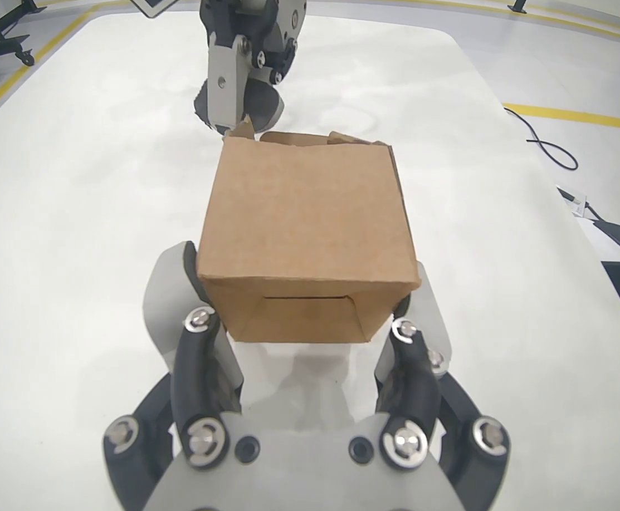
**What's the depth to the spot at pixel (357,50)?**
about 37.2 centimeters

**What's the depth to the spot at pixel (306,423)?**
about 13.5 centimeters

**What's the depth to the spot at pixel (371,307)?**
about 10.6 centimeters

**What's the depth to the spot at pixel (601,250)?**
about 50.4 centimeters

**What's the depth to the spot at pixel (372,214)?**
about 10.6 centimeters

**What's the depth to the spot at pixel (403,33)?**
about 41.8 centimeters

